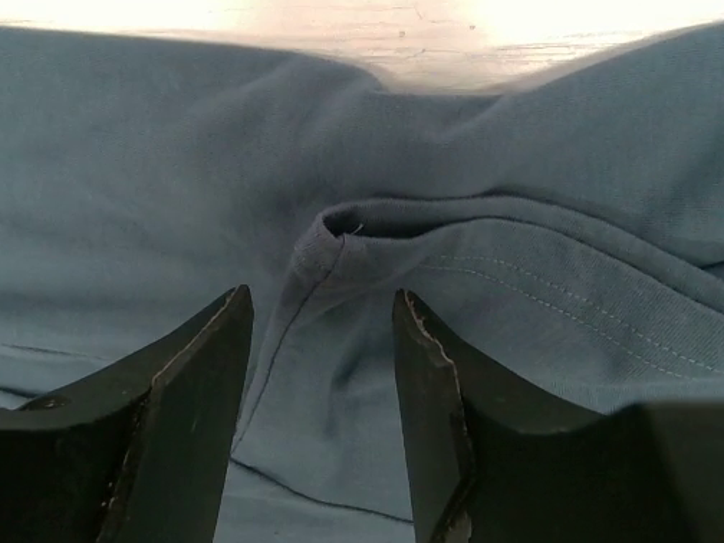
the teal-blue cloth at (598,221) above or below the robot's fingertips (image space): above
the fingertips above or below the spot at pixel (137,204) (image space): below
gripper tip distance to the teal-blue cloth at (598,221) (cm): 7.9
